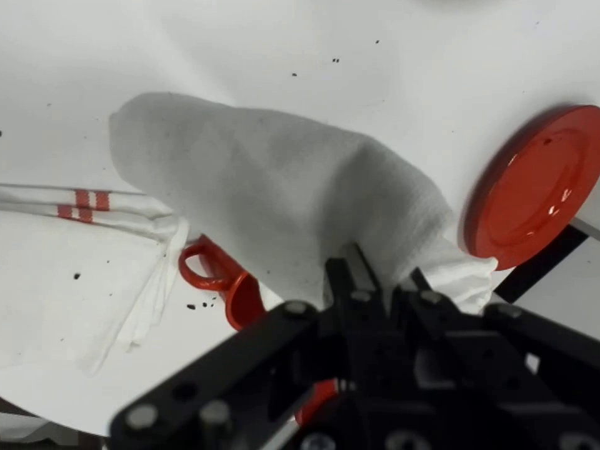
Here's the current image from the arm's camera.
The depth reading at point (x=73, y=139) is 31.4 centimeters.
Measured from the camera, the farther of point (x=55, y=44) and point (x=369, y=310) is point (x=55, y=44).
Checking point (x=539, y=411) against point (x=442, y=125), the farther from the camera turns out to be point (x=442, y=125).
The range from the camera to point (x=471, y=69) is 48.6 centimeters.
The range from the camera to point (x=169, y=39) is 31.2 centimeters.
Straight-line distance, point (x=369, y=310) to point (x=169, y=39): 26.4 centimeters.
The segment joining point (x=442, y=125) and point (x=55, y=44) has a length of 38.6 centimeters.
